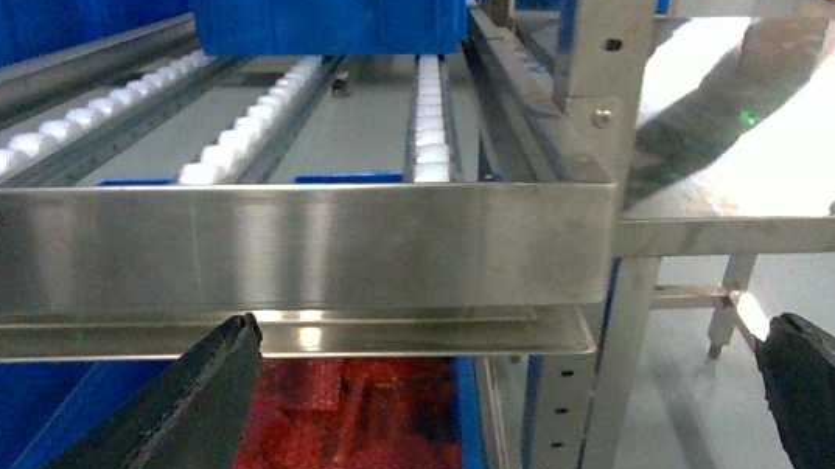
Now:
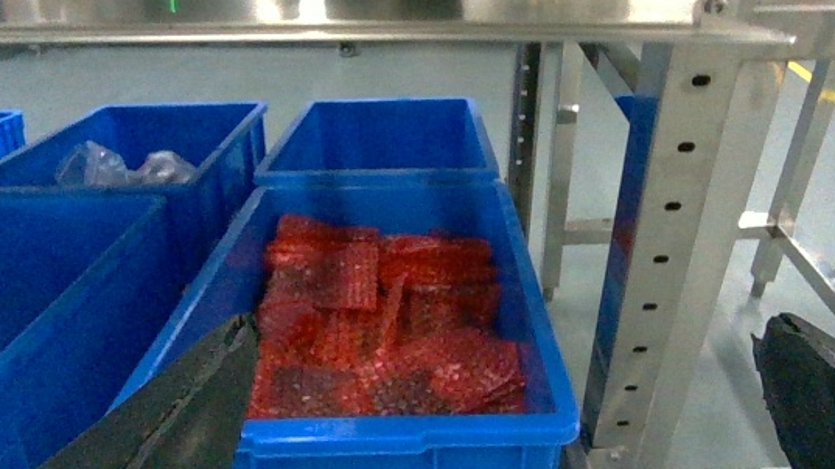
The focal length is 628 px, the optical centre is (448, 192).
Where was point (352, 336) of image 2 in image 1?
[314, 439]
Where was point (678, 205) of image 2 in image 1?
[573, 370]
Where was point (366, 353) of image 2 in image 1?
[325, 458]
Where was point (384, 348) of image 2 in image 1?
[341, 454]
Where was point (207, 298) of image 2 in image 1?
hidden
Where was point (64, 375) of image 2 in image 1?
out of view
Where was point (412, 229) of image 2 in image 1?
hidden
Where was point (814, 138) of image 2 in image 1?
hidden
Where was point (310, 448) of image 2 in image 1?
out of view
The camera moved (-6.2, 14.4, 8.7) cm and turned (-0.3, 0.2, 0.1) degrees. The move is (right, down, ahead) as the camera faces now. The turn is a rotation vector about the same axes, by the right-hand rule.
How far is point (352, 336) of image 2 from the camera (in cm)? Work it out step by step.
Same point in image 1: (314, 439)
Lens distortion: small
Without the rotation = (314, 439) rotated by (0.3, -0.2, -0.1) degrees = (312, 436)
Shift in y = 436 − 336 = 100 px
Pixels from centre = 436 − 192 = 244 px
Depth = (focal length × move down − pixels from centre × move ahead) ÷ shift = (628 × 14.4 − 244 × 8.7) ÷ 100 = (9043.2 − 2122.8) ÷ 100 = 6920.4 ÷ 100 = 69.2 cm
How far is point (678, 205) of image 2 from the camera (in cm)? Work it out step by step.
Same point in image 1: (573, 370)
Lens distortion: small
Without the rotation = (573, 370) rotated by (0.3, -0.2, -0.1) degrees = (571, 366)
Shift in y = 366 − 205 = 161 px
Pixels from centre = 366 − 192 = 174 px
Depth = (focal length × move down − pixels from centre × move ahead) ÷ shift = (628 × 14.4 − 174 × 8.7) ÷ 161 = (9043.2 − 1513.8) ÷ 161 = 7529.4 ÷ 161 = 46.8 cm
